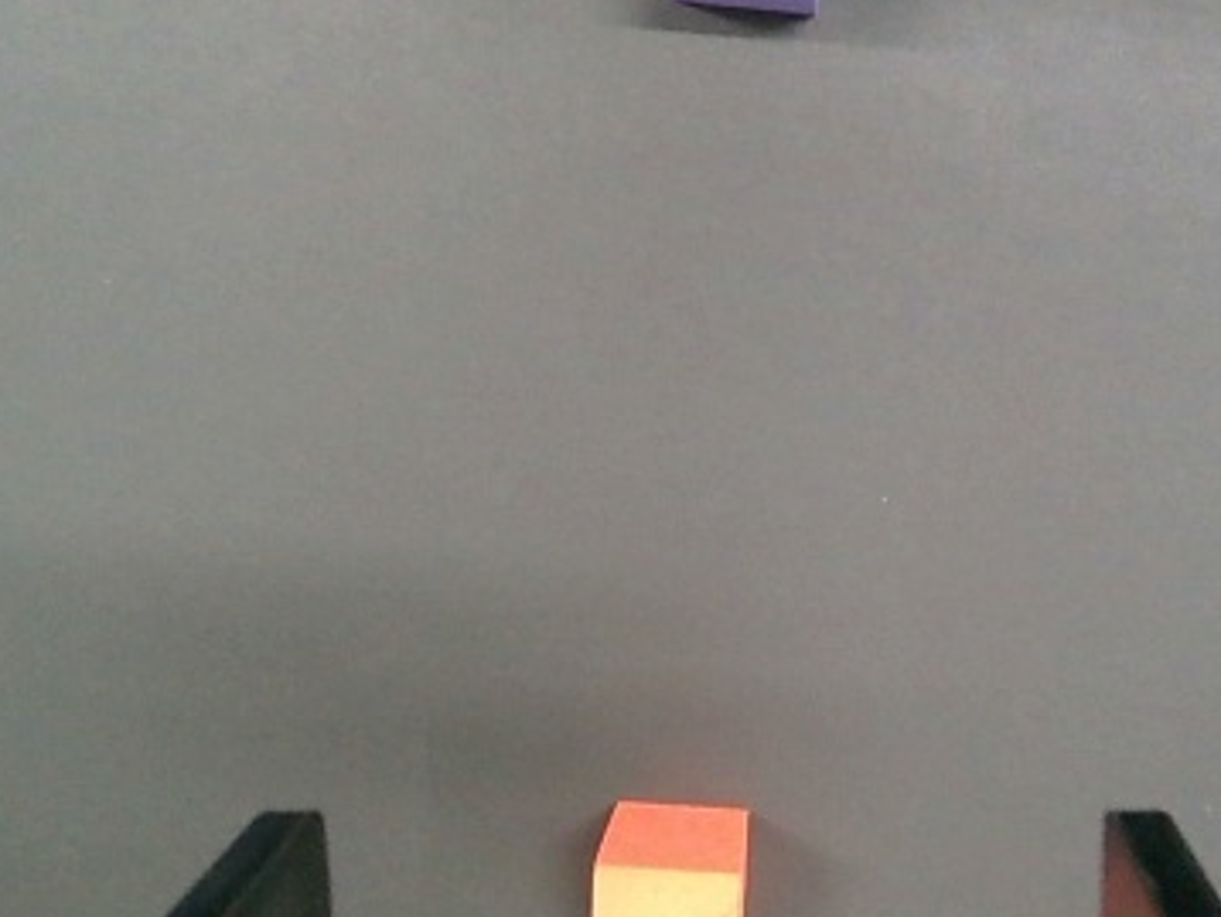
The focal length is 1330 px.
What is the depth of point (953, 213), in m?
0.563
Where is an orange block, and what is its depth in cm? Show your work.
Location: (673, 857)
Opposite edges: (595, 903), (742, 912)
Size in the image = sqrt((742 - 595)**2 + (912 - 903)**2) = 147 px
Real size ~ 6.0 cm
Depth = focal length * real size / size in the image = 1330 * 6.0 / 147 = 54.3 cm
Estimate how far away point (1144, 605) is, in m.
0.580
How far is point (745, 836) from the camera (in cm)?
58.0
